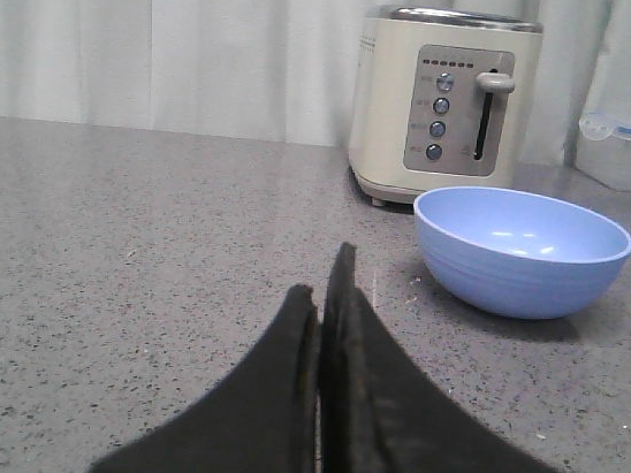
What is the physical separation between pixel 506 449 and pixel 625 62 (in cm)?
80.4

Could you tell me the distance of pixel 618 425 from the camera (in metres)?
0.268

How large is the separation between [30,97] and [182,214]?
410 millimetres

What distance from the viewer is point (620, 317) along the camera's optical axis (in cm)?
37.1

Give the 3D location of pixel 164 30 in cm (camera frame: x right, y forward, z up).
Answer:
(-19.3, 71.3, 26.3)

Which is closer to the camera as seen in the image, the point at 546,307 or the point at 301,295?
the point at 301,295

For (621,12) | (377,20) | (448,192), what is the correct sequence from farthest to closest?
1. (621,12)
2. (377,20)
3. (448,192)

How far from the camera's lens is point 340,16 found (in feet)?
2.348

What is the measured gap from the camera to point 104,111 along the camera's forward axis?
754 mm

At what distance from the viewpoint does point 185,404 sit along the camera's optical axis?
0.848ft

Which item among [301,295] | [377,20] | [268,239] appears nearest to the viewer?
[301,295]

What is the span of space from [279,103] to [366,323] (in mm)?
683

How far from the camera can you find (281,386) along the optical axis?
0.260ft

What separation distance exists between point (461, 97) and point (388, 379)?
434 millimetres

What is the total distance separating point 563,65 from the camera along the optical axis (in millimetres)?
720

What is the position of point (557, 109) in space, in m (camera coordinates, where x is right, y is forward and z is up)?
(0.326, 0.745, 0.170)

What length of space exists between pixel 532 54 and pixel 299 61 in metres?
0.341

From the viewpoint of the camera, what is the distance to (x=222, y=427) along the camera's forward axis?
6.8 centimetres

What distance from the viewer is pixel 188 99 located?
748mm

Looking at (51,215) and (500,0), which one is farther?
(500,0)

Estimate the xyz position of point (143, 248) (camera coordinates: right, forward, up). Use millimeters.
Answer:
(-123, 410, -8)

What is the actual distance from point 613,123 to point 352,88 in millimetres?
329

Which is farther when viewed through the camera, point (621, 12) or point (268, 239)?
point (621, 12)
